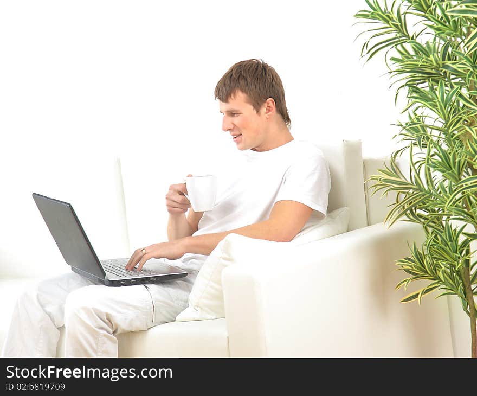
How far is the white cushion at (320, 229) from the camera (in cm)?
344.2
